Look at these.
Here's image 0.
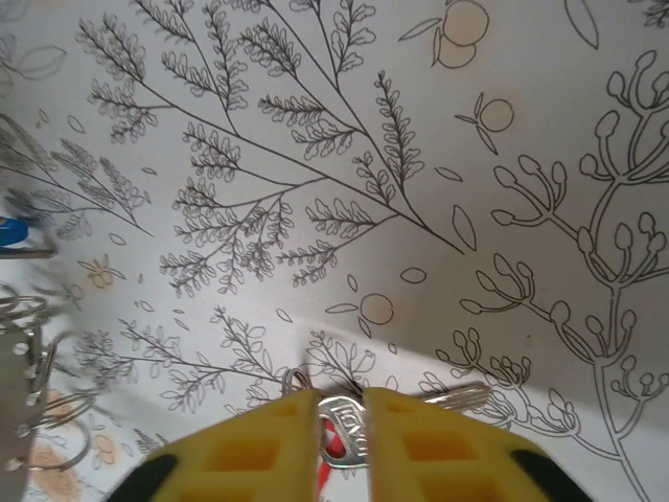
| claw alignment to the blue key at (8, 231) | left: 4.4 in and up: 0.8 in |
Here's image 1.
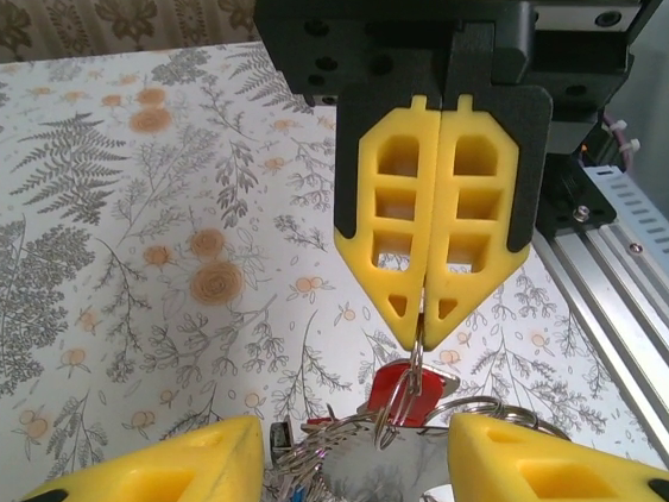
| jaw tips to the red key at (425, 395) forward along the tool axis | 1.6 in |
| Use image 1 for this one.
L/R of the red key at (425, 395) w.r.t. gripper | right |
